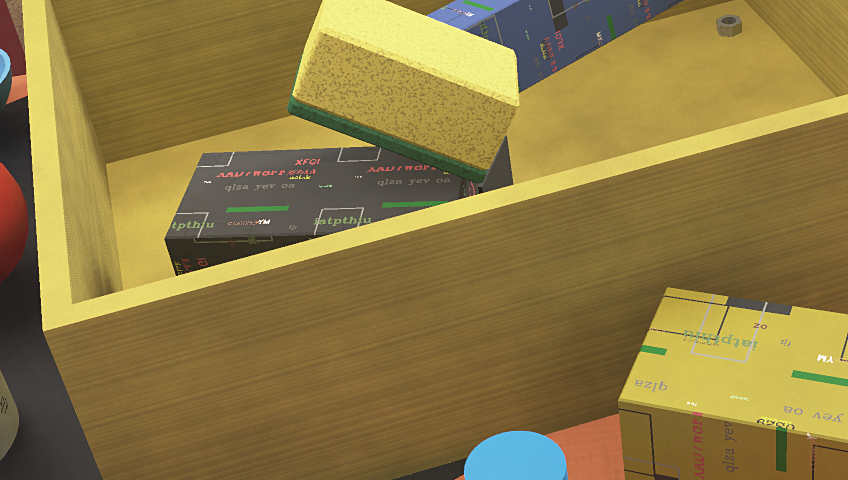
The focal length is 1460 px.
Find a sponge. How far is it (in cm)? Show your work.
Pixel: (407, 85)
Endpoints: (305, 45), (511, 121)
Size in the image = sqrt((511 - 305)^2 + (121 - 45)^2) = 220 px
Physical size ≈ 8.9 cm
Distance from the camera = focal length * physical size / size in the image = 1460 * 8.9 / 220 = 59.1 cm
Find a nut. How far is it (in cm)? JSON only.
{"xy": [729, 25], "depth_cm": 82.0}
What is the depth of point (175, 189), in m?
0.78
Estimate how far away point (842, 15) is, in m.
0.73
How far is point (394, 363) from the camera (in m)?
0.56
